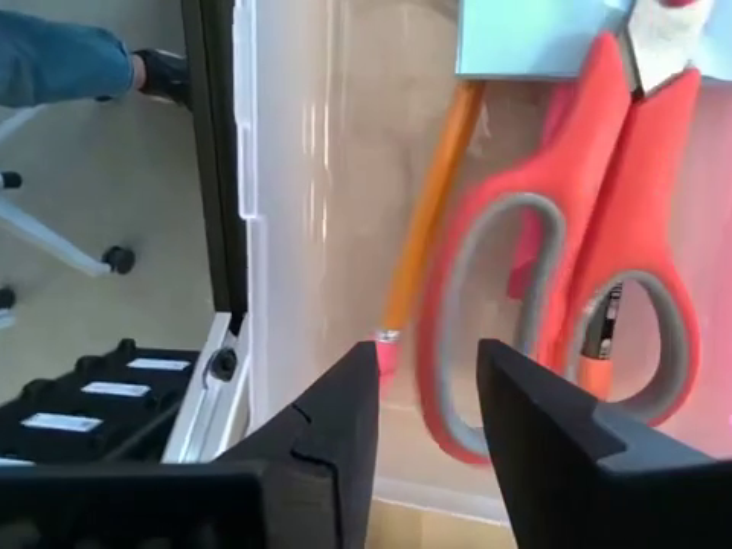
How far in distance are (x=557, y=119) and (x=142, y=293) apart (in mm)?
1161

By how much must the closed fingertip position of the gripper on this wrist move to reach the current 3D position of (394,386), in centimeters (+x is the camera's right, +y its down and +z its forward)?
(-0.6, 1.8, 5.3)

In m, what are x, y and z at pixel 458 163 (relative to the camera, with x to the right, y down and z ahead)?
(0.026, -0.031, 0.136)

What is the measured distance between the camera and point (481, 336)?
149 millimetres

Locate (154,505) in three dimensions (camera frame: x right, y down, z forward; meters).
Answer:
(-0.015, 0.016, 0.035)

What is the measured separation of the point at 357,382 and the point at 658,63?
9.4cm

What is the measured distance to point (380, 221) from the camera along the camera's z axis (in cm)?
15.0

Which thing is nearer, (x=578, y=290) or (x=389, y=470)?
(x=578, y=290)

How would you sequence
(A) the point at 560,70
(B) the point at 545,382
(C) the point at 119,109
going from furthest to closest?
(C) the point at 119,109, (A) the point at 560,70, (B) the point at 545,382

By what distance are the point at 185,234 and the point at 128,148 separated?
0.714ft

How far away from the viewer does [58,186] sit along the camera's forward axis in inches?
44.85

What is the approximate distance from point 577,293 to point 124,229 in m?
1.17

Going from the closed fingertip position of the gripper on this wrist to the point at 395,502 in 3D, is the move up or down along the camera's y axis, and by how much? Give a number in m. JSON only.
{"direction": "down", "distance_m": 0.059}

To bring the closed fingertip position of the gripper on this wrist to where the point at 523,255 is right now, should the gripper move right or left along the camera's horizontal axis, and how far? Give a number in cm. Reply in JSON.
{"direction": "right", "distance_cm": 2.5}

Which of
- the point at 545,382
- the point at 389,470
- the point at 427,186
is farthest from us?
the point at 389,470

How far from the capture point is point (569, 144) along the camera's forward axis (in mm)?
108

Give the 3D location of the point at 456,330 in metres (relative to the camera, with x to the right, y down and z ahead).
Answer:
(0.028, 0.017, 0.151)

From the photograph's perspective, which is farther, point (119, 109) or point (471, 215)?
point (119, 109)

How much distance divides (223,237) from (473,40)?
0.11m

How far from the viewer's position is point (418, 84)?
0.454 ft

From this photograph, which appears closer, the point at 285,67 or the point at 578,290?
the point at 578,290

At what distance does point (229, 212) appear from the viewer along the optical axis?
6.96 inches

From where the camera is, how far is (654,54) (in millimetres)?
104

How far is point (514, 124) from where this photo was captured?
133 mm

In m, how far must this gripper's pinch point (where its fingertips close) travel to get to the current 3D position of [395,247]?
0.05

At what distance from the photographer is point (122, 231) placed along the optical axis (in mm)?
1121

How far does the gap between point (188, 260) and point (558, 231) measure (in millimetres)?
1072
